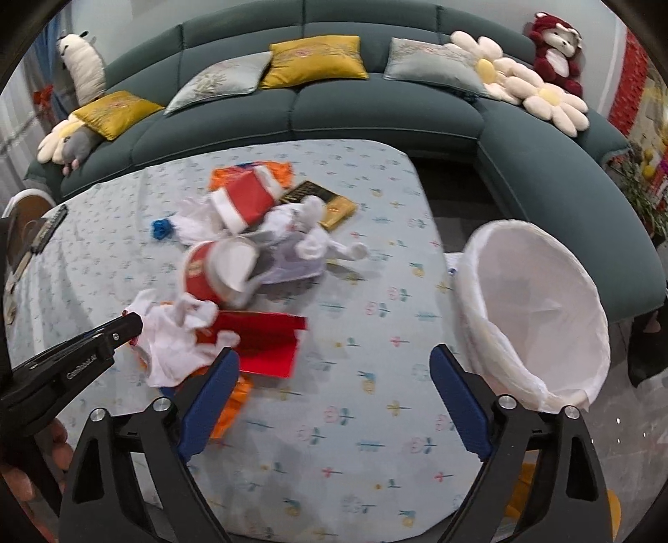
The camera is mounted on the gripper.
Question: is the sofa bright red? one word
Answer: No

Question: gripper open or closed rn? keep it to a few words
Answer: It's open

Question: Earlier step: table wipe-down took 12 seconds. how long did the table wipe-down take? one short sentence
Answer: The table wipe-down took 12 seconds.

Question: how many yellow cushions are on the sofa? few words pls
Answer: Two yellow cushions

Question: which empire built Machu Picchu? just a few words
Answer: The Inca Empire

Question: Quick check: how far is pixel 378,310 from the white-lined bin at 539,301 (centimetres)?
Answer: 30.9 cm

